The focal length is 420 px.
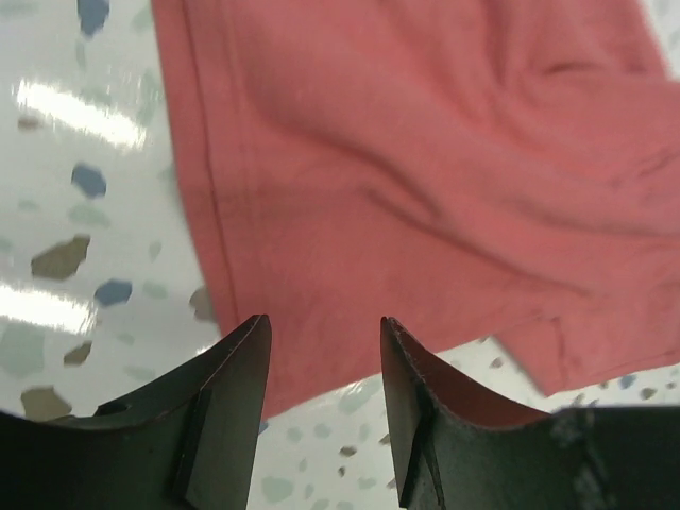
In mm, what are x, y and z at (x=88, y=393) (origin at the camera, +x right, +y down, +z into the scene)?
(-120, 63, 190)

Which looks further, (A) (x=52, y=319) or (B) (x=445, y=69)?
(B) (x=445, y=69)

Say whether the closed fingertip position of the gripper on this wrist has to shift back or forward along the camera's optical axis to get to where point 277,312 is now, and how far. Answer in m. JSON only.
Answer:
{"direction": "forward", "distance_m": 0.073}

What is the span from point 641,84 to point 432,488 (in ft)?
1.11

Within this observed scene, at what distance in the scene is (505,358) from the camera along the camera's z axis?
0.28 m

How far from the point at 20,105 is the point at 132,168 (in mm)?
48

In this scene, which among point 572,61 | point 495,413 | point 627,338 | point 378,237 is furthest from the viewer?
point 627,338

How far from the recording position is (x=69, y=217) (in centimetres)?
18.2

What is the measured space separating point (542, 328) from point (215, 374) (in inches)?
10.57

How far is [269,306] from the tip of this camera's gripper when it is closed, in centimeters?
7.8

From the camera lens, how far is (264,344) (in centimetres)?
13.3

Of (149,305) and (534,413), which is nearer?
(534,413)

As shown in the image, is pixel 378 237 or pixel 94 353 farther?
pixel 378 237

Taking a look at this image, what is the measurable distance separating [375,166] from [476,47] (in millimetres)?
103

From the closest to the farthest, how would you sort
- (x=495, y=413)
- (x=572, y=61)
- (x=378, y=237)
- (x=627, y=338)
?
(x=495, y=413) < (x=378, y=237) < (x=572, y=61) < (x=627, y=338)

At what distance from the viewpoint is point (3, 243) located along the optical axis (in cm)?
17.4

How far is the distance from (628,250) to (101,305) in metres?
0.36

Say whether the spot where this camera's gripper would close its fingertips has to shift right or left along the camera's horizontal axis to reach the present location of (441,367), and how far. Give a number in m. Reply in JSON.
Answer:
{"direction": "right", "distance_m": 0.031}

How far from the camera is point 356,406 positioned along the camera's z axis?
0.24 m

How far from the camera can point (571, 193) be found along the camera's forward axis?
29.6 centimetres

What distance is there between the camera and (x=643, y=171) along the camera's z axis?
323 mm

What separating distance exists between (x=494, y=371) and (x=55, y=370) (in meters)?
0.25

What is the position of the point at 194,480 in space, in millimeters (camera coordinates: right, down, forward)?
(-26, 39, 71)

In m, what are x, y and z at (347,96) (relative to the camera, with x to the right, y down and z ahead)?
(0.001, -0.089, 0.226)

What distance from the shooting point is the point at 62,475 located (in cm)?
4.3

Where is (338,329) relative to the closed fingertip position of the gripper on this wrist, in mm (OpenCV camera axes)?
(3, 16, 88)

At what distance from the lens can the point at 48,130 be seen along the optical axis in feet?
0.58
